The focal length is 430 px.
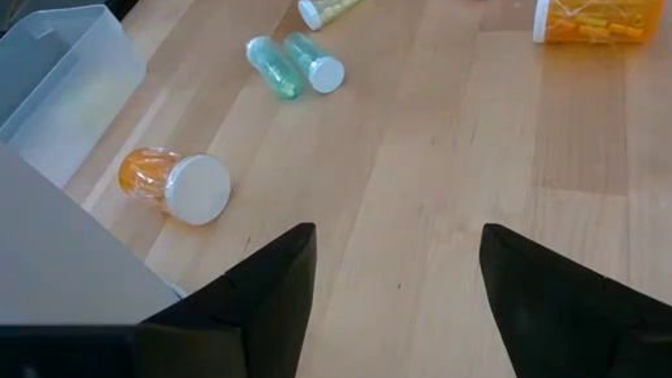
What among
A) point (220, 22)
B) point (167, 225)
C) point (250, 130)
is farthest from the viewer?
point (220, 22)

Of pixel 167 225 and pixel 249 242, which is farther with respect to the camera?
pixel 167 225

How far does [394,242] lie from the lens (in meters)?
0.24

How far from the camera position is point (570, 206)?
220mm

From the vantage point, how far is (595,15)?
0.25 m

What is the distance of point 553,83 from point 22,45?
1.630 feet

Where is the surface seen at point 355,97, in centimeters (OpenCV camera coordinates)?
(1.5, -6.9, 31.8)

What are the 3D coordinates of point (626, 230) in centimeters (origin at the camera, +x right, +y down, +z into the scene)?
(14.6, 2.1, 20.4)

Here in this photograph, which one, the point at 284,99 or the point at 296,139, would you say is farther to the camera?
the point at 284,99

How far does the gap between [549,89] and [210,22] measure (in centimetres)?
34.6

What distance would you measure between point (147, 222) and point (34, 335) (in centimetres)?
30.1

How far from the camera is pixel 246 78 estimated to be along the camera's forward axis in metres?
0.38

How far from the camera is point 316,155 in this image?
29.9cm

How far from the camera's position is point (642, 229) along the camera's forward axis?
0.20m

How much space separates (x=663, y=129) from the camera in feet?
0.74

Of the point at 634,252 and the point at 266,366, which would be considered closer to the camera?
the point at 266,366

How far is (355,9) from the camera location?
38.2 cm

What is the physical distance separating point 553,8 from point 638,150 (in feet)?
0.33

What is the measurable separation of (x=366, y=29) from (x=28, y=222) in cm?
28.8

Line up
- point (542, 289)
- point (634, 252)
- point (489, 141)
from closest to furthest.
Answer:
point (542, 289) → point (634, 252) → point (489, 141)

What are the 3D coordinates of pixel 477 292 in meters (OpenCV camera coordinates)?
(0.072, 0.052, 0.213)

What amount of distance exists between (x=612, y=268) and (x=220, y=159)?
26.4 cm

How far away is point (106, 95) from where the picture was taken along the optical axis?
15.42 inches
